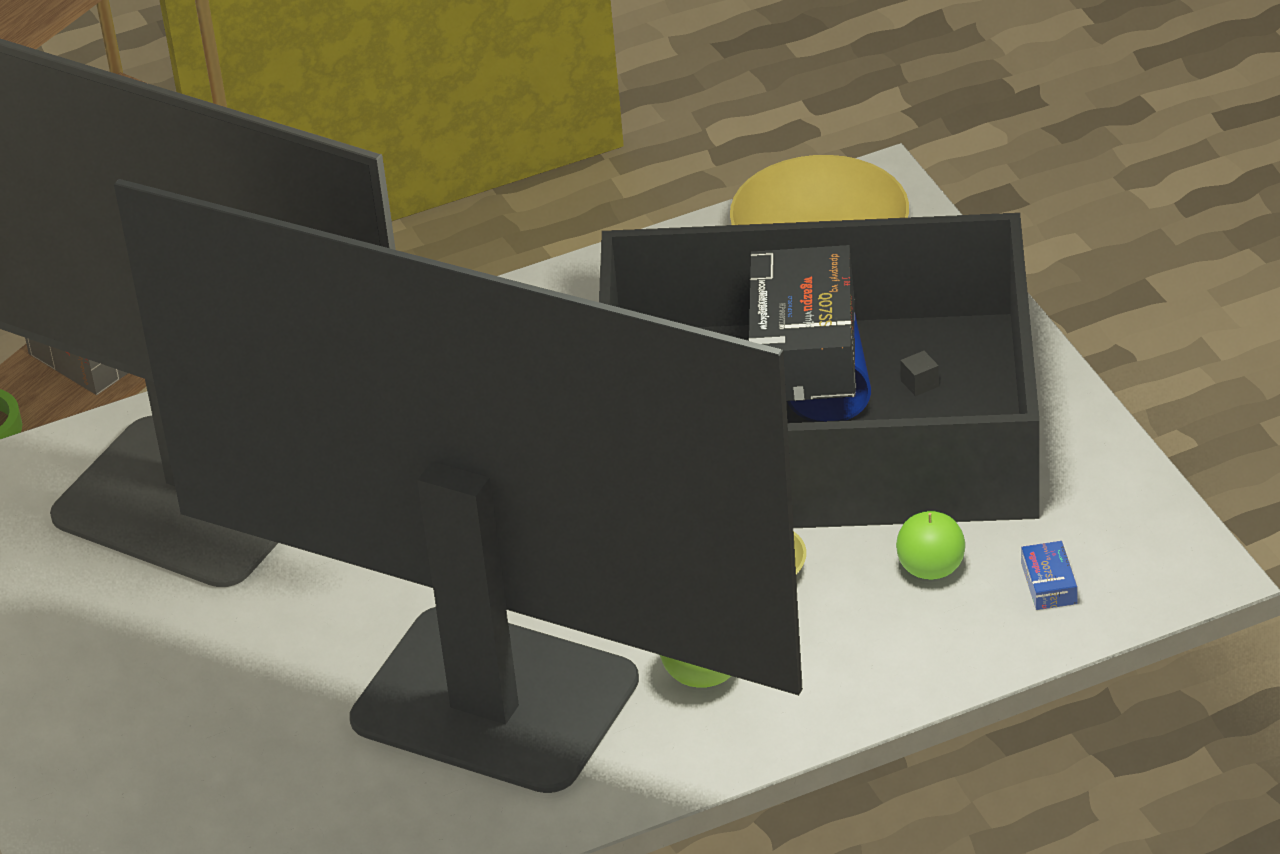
(1) From the camera's point of view, is the box at (1049, 575) more than 6.7 m away?
Solution: Nope.
(2) I need the actual distance from the spot at (1074, 586) to the monitor at (476, 471), not the on-screen one. Roughly is fine. Answer in a sentence.
Solution: They're about 0.6 m apart.
(3) How far away does the monitor at (476, 471) sit from the point where this was shot? Roughly is fine. Tell me briefly.
Solution: Maybe 3.2 m.
